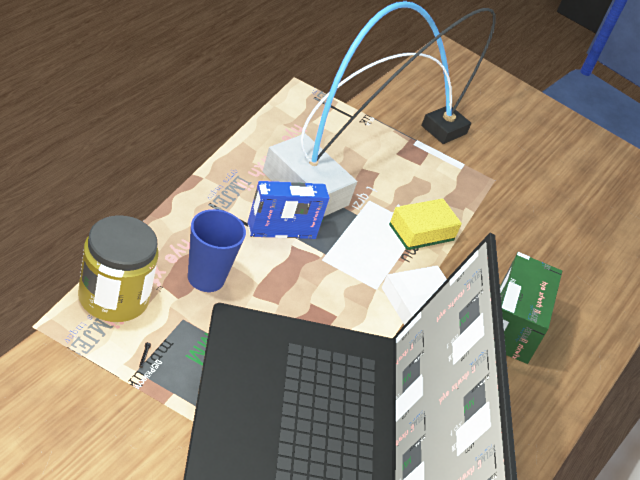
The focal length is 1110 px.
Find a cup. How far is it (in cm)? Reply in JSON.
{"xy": [211, 259], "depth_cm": 137.2}
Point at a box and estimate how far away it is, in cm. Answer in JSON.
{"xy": [527, 304], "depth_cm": 144.4}
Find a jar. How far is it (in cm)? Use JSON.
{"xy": [118, 268], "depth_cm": 128.5}
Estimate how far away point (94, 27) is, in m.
3.295
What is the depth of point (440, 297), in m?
1.347
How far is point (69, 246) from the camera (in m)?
2.649
